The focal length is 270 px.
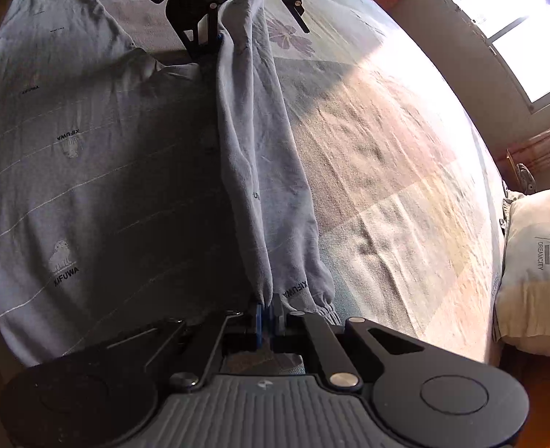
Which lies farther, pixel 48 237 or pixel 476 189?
pixel 476 189

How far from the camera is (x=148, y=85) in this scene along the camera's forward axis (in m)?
0.24

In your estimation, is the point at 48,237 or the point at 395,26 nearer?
the point at 48,237

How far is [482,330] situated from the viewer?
42.0cm

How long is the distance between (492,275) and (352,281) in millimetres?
538

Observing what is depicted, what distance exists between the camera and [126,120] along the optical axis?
0.22 meters

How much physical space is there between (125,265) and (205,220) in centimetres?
7.7

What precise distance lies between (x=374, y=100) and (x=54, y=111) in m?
0.51

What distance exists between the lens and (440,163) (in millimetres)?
528

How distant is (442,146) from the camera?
0.58 m

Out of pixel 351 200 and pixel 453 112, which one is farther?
pixel 453 112

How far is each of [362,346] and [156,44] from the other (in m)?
0.38

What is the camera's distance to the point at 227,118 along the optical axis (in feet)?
0.61

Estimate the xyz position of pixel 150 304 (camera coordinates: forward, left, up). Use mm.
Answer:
(182, 93, -60)

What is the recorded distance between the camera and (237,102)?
21.3cm

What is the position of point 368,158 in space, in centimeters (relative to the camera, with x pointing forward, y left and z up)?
(37.7, -13.8, 9.7)

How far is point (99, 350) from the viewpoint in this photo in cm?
5.7

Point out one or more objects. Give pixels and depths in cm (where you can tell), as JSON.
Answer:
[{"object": "pale blue garment", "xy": [92, 162], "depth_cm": 19.3}, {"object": "cream pillow", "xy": [535, 264]}, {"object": "bed", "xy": [401, 162], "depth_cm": 42.6}]
